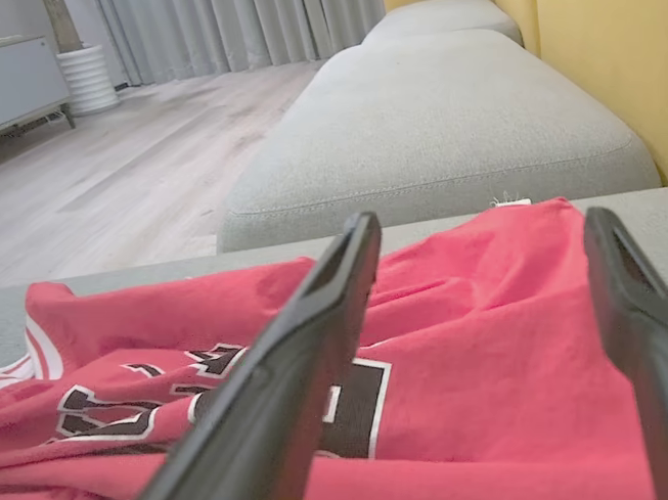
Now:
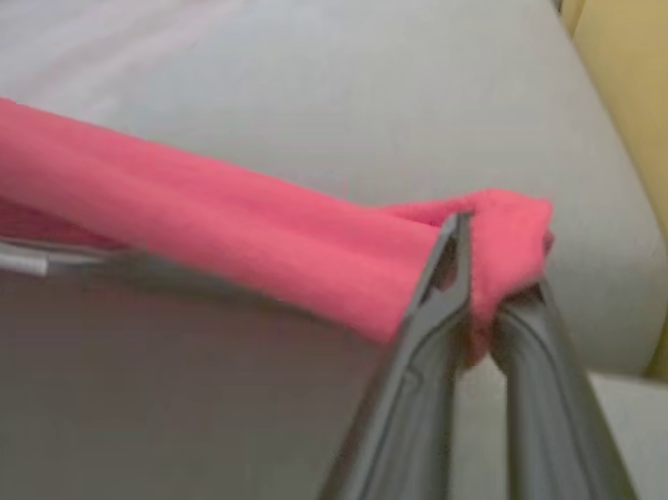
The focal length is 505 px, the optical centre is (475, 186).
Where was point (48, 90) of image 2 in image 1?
[148, 248]
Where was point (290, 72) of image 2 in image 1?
[336, 125]
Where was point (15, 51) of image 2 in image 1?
[111, 233]
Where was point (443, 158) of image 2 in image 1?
[458, 133]
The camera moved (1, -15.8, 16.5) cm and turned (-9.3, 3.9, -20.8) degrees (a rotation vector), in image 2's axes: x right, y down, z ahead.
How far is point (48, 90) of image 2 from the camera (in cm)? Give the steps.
Same point in image 1: (148, 248)
Lens distortion: too large to triangulate
Depth by eye ≈ 101.4 cm
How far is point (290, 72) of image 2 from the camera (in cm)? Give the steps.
Same point in image 1: (336, 125)
Lens distortion: small
Without the rotation = (336, 125) rotated by (9.3, -3.9, 20.8) degrees = (341, -16)
Shift in y = -16 - 72 = -88 px
Pixels from centre = -16 - 186 = -202 px
Depth = (focal length × move down - pixels from centre × move ahead) / shift = (505 × (-15.8) - (-202) × 16.5) / (-88) = (-7979 - (-3333)) / (-88) = -4646 / (-88) = 52.8 cm
